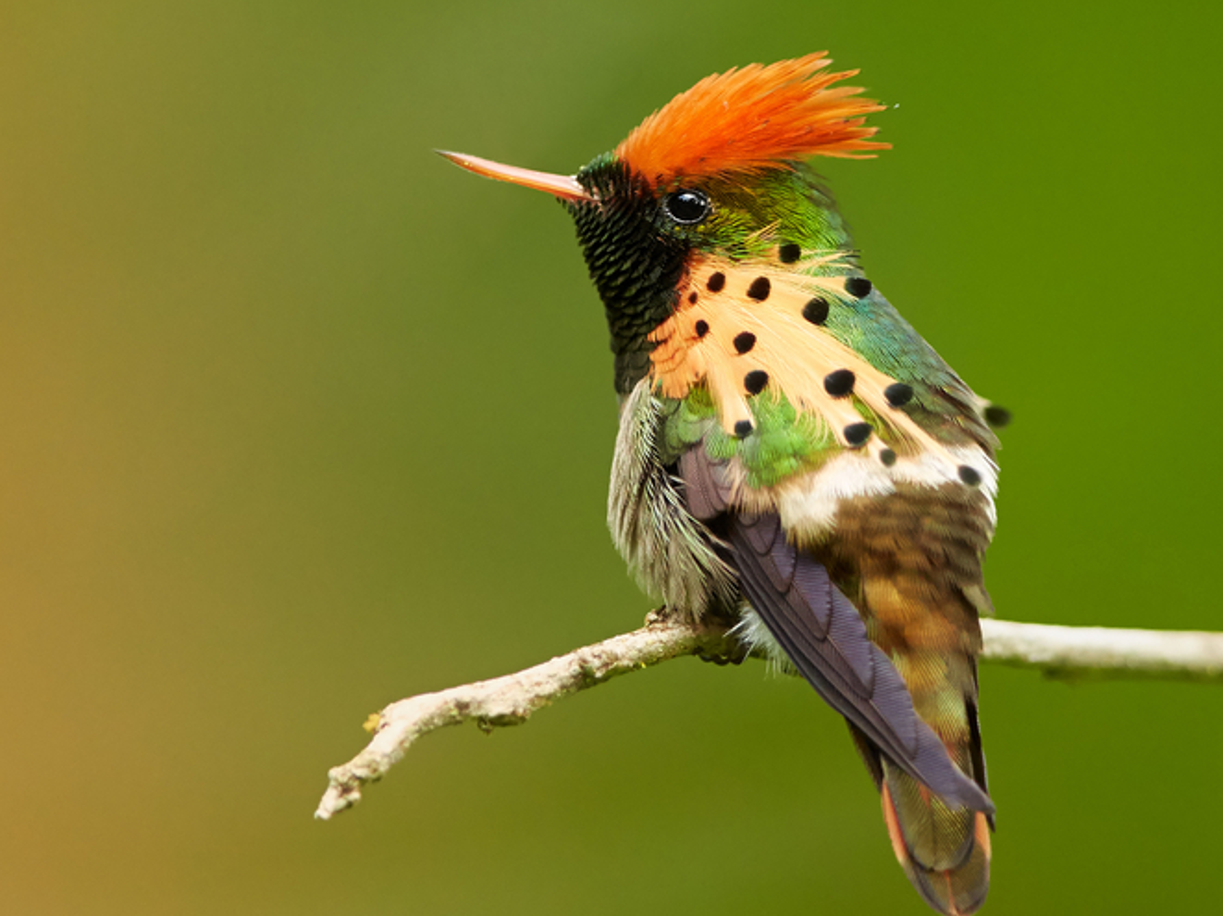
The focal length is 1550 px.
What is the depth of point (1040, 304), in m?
0.150
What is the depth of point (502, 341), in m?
0.161
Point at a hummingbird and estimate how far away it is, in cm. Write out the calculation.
Pixel: (794, 437)
Endpoints: (676, 97), (972, 911)
Apparent size = √((972 − 676)² + (911 − 97)²) = 866 px
True size ≈ 6.3 cm
Depth = focal length × true size ÷ apparent size = 1550 × 6.3 ÷ 866 = 11.3 cm
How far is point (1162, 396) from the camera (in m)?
0.152
